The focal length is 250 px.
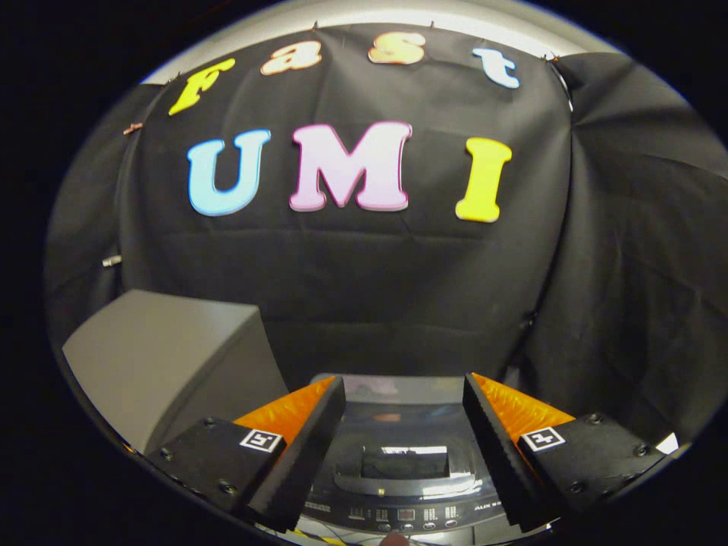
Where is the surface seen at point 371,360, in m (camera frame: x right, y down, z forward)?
(0.022, 0.390, 0.916)

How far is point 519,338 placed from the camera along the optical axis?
32.68 inches

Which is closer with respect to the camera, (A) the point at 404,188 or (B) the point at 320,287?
(A) the point at 404,188

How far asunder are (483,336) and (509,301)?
18.8 cm

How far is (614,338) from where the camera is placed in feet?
1.380

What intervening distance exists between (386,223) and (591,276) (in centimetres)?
68.7

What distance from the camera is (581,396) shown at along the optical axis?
0.489 meters

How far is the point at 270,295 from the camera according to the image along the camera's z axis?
2.718 feet

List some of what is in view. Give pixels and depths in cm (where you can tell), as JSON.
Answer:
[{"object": "washing machine", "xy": [401, 485]}, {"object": "small square black-and-white marker", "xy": [261, 440], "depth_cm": 6.5}]

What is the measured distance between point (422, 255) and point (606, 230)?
614 mm

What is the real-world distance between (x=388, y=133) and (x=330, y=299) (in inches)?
24.73

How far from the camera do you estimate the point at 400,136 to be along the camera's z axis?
62.1 cm

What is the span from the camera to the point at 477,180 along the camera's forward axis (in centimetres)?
64.7

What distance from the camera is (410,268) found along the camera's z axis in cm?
76.7

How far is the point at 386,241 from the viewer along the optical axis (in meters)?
0.741

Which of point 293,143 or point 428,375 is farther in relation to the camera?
point 428,375

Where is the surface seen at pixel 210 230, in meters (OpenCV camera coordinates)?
(-0.549, -0.175, 0.745)

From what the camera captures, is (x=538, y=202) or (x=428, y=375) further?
(x=428, y=375)
